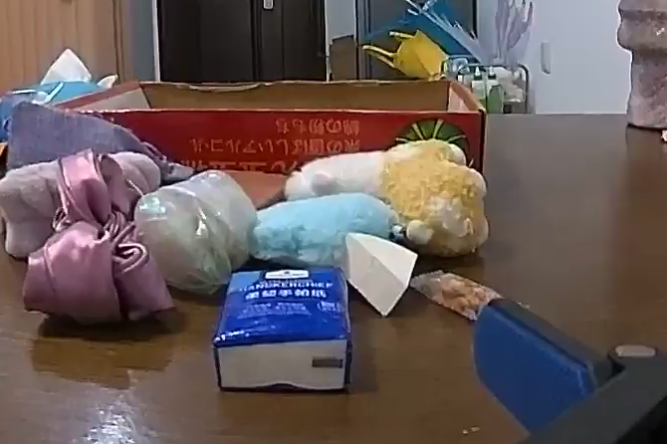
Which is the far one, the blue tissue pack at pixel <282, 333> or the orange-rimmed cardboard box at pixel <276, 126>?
the orange-rimmed cardboard box
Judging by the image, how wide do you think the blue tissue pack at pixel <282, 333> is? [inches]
~2.0in
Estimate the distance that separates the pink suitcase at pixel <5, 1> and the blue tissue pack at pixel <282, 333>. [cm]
~68.7cm
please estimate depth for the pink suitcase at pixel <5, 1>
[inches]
~33.5in
